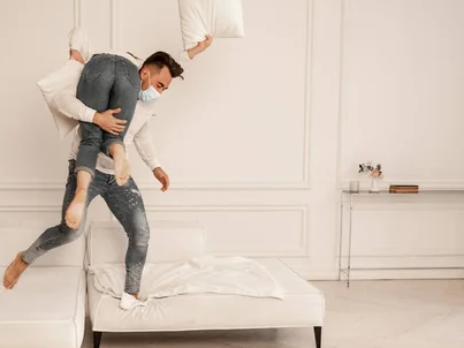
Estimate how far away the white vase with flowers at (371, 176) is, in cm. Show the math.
Opposite edges: (370, 162), (370, 192)
Actual size ≈ 24.1 cm
Size in the image = 192 - 162 = 30 px
Focal length ≈ 690 px
Depth = focal length * actual size / size in the image = 690 * 24.1 / 30 = 554.3 cm
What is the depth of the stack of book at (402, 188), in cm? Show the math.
Opposite edges: (388, 188), (419, 188)
Actual size ≈ 23.5 cm
Size in the image = 419 - 388 = 31 px
Depth = focal length * actual size / size in the image = 690 * 23.5 / 31 = 523.1 cm
